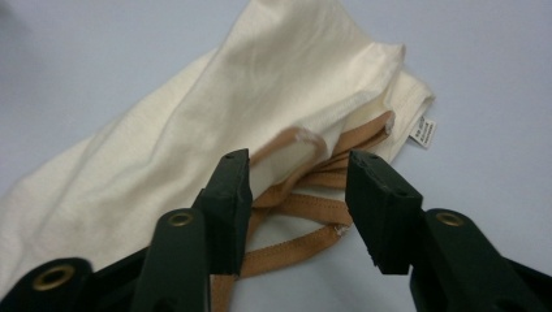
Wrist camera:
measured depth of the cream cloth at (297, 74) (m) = 0.17
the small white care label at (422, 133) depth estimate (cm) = 17
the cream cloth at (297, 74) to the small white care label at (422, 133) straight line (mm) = 83
